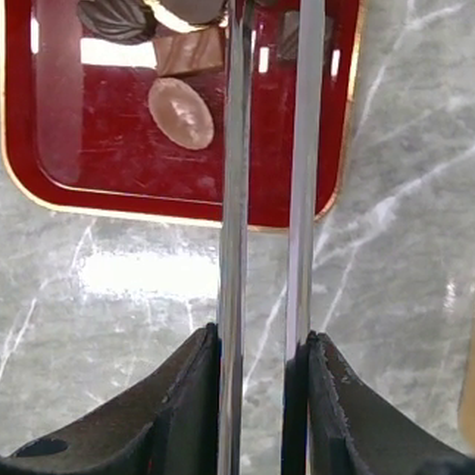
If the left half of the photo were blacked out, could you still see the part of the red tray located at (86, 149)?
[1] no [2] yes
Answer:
[1]
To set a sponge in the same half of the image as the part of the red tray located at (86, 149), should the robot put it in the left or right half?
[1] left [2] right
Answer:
[1]
